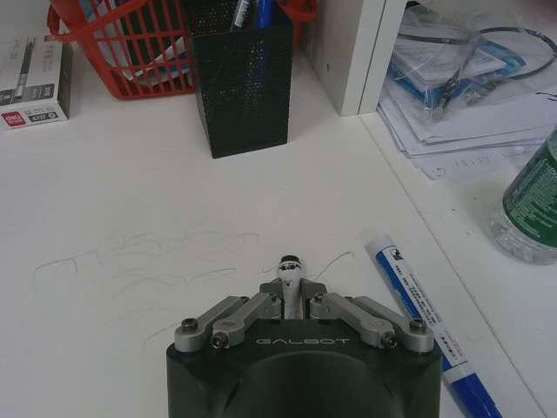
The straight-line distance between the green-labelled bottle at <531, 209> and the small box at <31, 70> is 462 mm.
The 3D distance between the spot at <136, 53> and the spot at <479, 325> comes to 355 mm.
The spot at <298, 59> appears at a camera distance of 412 mm.
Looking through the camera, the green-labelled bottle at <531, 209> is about 218 mm away.
